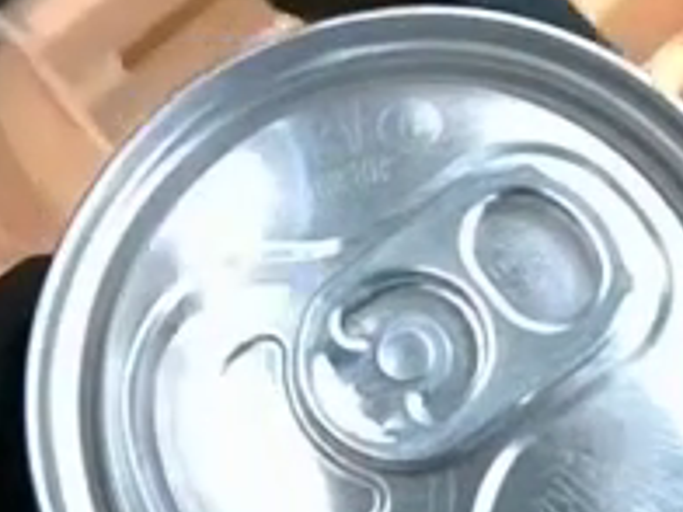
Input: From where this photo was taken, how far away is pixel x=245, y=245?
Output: Roughly 0.094m
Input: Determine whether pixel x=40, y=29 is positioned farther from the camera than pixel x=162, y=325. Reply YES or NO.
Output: YES
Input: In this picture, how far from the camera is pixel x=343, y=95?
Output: Roughly 0.096m
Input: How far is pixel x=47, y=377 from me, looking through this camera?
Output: Roughly 0.088m
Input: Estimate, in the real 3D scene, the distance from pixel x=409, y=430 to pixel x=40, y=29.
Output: Roughly 0.509m
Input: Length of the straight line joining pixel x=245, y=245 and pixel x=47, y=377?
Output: Roughly 0.019m
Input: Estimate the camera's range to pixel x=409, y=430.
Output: Roughly 0.085m
